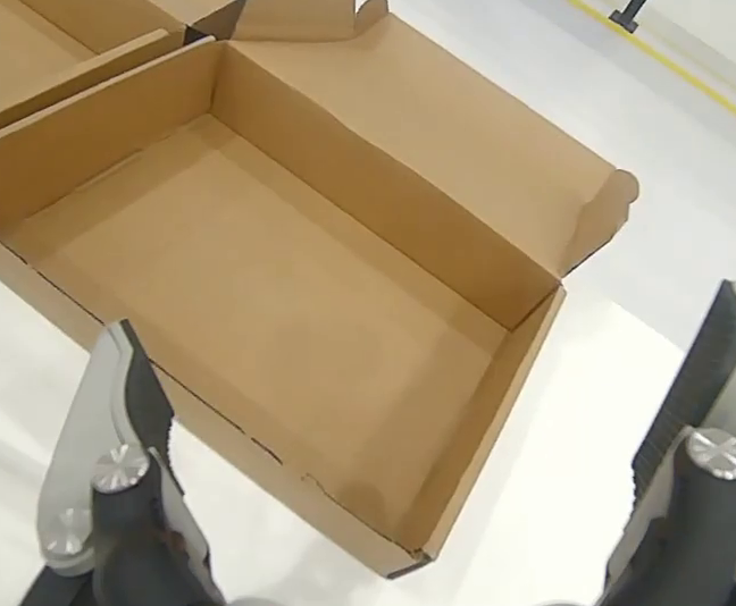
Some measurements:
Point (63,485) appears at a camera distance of 90 mm.
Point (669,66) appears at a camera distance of 2578 mm.
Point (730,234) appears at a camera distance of 1944 mm.
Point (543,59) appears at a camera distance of 2200 mm.
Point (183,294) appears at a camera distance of 354 mm.
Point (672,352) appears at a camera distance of 467 mm.
